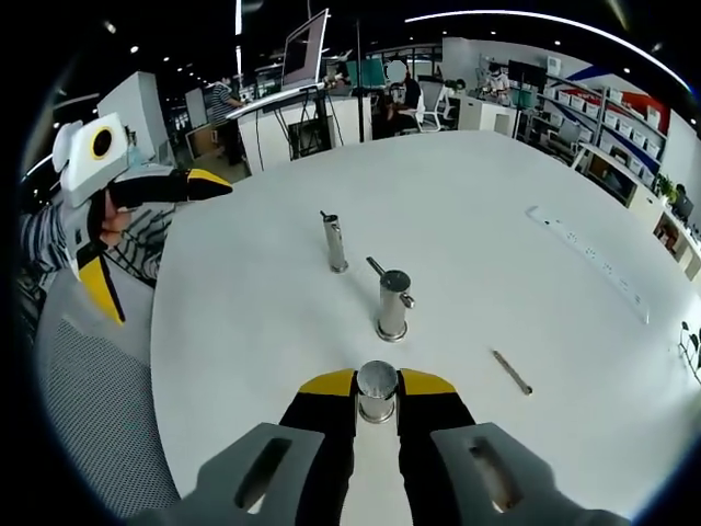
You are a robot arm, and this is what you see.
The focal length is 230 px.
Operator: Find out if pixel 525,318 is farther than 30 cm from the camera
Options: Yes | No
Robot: No
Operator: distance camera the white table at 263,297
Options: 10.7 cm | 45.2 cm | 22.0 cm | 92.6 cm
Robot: 22.0 cm
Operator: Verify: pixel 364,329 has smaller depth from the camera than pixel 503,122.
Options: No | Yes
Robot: Yes
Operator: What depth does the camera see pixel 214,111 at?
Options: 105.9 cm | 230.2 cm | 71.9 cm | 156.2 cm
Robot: 230.2 cm
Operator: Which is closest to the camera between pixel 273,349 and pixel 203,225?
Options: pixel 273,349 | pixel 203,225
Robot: pixel 273,349
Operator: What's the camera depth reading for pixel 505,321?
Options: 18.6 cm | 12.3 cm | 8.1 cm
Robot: 18.6 cm
